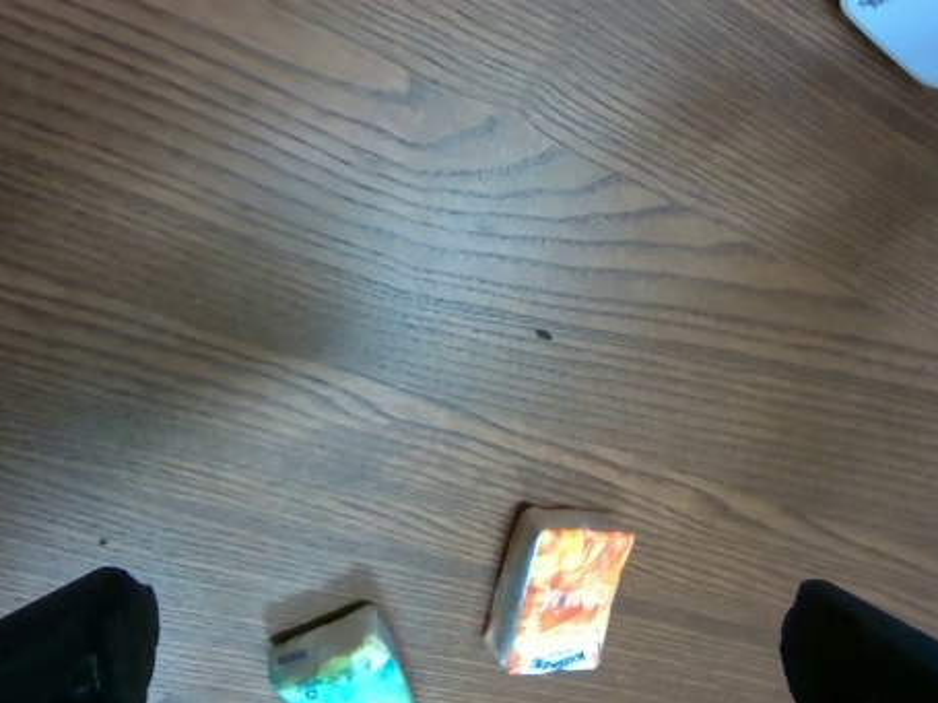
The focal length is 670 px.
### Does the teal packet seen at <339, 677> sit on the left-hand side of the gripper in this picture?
Yep.

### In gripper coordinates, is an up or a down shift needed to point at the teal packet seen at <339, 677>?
Down.

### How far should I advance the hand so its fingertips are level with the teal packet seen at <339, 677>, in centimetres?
12.4 cm.

